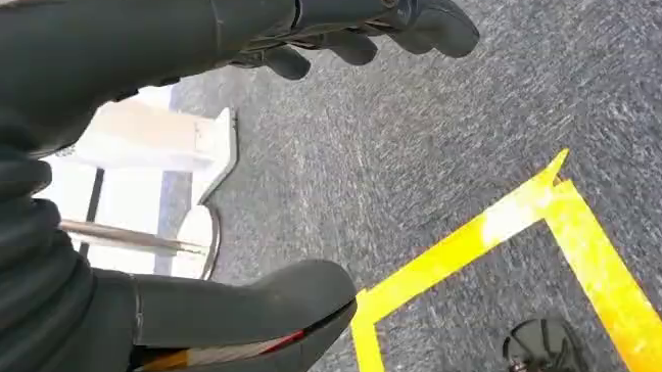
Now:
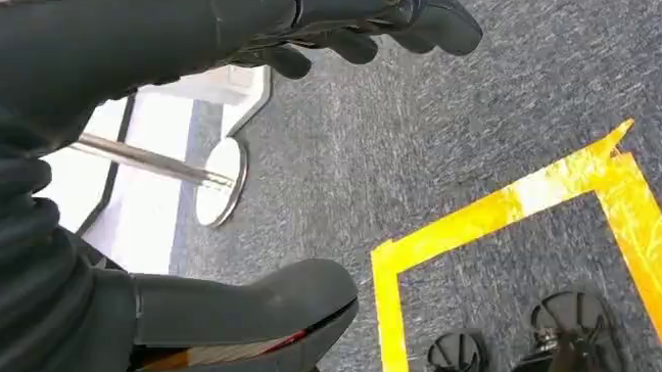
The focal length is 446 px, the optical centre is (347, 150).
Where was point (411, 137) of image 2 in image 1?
[373, 186]
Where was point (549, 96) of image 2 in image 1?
[493, 134]
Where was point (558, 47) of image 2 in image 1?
[495, 89]
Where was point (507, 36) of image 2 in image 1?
[450, 83]
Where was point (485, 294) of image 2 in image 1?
[459, 333]
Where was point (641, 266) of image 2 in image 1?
[594, 285]
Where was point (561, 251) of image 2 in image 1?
[522, 281]
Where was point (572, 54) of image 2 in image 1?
[508, 94]
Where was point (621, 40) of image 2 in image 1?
[548, 77]
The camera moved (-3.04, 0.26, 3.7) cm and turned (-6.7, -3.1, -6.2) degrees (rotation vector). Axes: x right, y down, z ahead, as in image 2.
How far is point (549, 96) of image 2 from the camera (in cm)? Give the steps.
In image 1: (493, 134)
Lens distortion: small
Corrected for the turn = (493, 134) rotated by (6.7, 3.1, 6.2) degrees = (525, 98)
Parallax in x = 525 - 549 = -24 px
Pixels from centre = 525 - 347 = 178 px
Depth = (focal length * move right - pixels from centre * move ahead) / parallax = (446 * (-3.04) - 178 * 3.7) / (-24) = (-1355.84 - 658.6) / (-24) = -2014.44 / (-24) = 83.9 cm
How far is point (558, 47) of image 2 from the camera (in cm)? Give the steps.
In image 1: (495, 89)
Lens distortion: small
Corrected for the turn = (495, 89) rotated by (6.7, 3.1, 6.2) degrees = (535, 52)
Parallax in x = 535 - 558 = -23 px
Pixels from centre = 535 - 347 = 188 px
Depth = (focal length * move right - pixels from centre * move ahead) / parallax = (446 * (-3.04) - 188 * 3.7) / (-23) = (-1355.84 - 695.6) / (-23) = -2051.44 / (-23) = 89.2 cm
